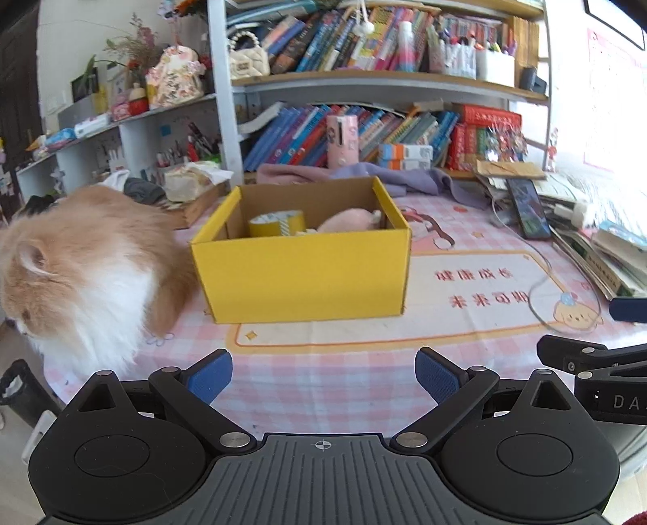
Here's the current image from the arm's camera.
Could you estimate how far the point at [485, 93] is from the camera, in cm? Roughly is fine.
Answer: About 70 centimetres
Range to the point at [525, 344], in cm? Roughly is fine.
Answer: About 31 centimetres
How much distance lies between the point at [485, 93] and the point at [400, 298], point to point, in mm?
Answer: About 797 millimetres
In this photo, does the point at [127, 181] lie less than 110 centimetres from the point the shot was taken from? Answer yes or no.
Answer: Yes
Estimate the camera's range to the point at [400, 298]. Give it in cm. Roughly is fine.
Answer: About 35 centimetres
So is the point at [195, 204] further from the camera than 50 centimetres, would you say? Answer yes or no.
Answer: Yes
